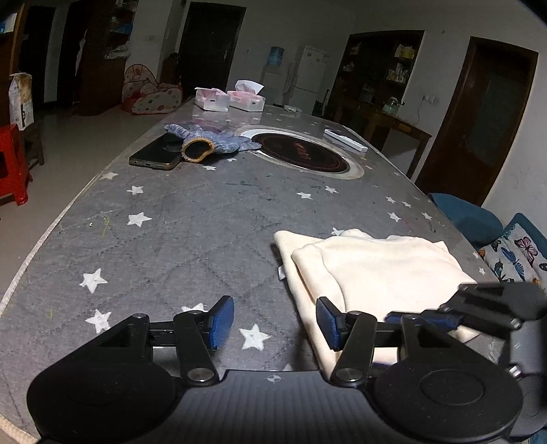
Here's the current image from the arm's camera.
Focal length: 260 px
From this vantage point, how far off is the phone at pixel 156,154, in m? Number only. 0.356
I'd like to know the distance between the point at 416,49 and the point at 410,133. I need it in m. Number only. 1.381
How far does the camera sit from the point at 416,49, in m? Number only. 2.129
Is it more than 0.1 metres from the camera to the point at 82,256? Write 1 for yes and 0 for no. 1
Tell me which of the point at 132,181 and the point at 319,139 sits nearer to the lens. point at 132,181
between the point at 110,108 and the point at 410,133 which is further from camera point at 110,108
Let me check the distance from the phone at pixel 156,154 to the point at 82,256. I need it in m. Number only. 0.230
